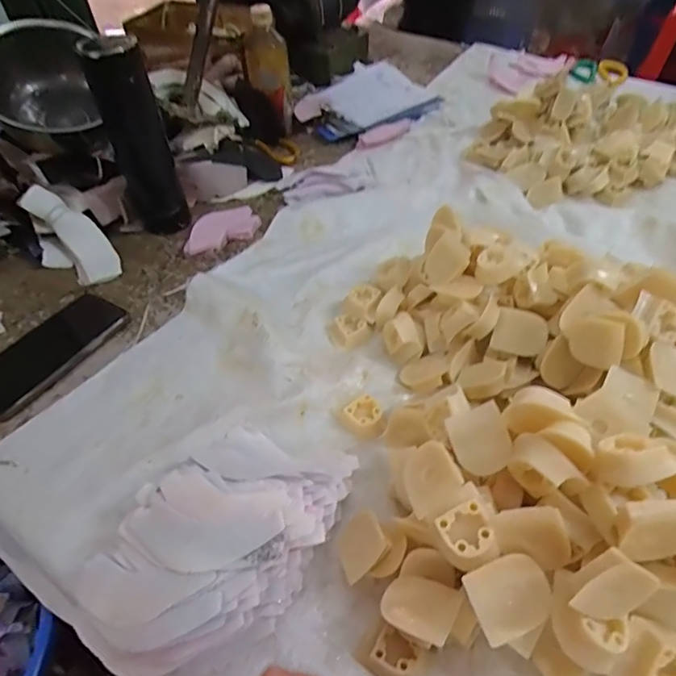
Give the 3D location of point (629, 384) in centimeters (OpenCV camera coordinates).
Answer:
(22.9, 3.6, 37.3)

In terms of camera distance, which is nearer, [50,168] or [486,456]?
[486,456]

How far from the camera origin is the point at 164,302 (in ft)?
1.829

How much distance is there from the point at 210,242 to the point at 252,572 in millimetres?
439

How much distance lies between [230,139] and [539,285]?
1.885 ft

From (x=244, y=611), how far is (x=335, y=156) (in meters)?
0.686

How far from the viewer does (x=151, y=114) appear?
580mm

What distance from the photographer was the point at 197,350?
1.647 feet

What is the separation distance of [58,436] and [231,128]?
1.867ft

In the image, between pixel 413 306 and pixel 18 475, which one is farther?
pixel 413 306

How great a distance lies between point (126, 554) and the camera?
327mm

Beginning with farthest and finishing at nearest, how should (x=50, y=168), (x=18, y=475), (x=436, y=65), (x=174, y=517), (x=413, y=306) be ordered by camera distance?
1. (x=436, y=65)
2. (x=50, y=168)
3. (x=413, y=306)
4. (x=18, y=475)
5. (x=174, y=517)

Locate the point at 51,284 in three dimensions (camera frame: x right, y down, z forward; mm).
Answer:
(-353, -66, 586)

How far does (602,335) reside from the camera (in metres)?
0.387

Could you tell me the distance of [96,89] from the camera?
543 millimetres

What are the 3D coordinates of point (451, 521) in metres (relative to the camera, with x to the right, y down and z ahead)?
(0.070, 0.114, 0.294)

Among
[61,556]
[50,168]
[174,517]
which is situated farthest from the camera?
[50,168]

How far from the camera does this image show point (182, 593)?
0.295 m

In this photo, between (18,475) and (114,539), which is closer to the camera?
(114,539)

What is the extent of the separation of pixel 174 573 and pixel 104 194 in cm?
51.6

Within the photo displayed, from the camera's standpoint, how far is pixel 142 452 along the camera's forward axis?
0.411 metres

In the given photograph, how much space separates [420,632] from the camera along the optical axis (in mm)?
290

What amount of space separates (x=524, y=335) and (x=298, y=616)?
0.298m
